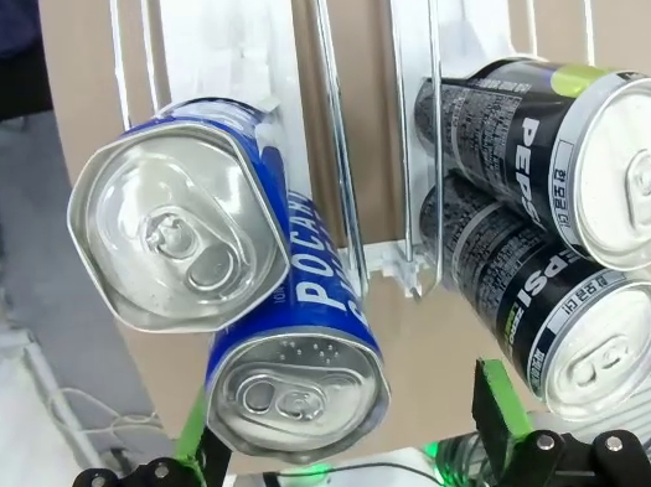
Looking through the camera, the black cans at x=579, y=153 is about 3.7 inches away.
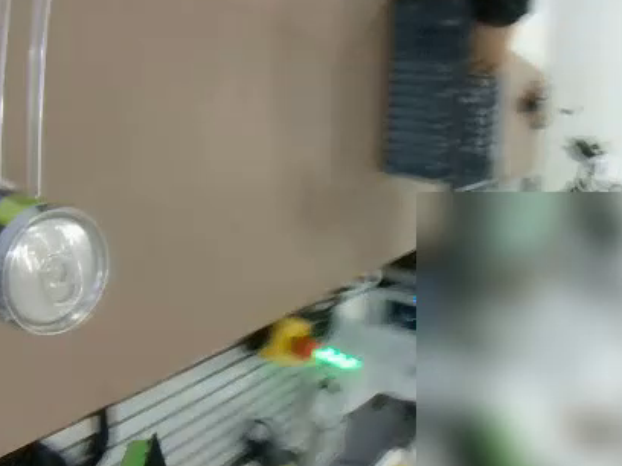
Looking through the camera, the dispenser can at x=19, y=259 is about 7.8 inches away.
